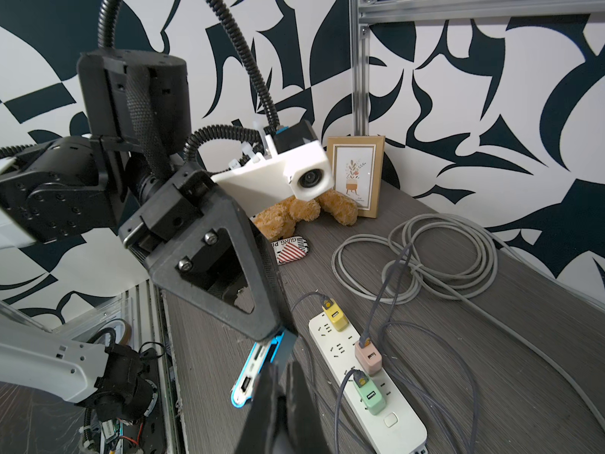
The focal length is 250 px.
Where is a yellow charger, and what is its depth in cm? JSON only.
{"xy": [331, 309], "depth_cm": 45.2}
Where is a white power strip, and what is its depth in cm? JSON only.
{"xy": [402, 439], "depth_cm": 35.2}
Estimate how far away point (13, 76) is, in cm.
41.2
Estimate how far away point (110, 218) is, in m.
0.211
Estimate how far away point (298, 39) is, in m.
0.583
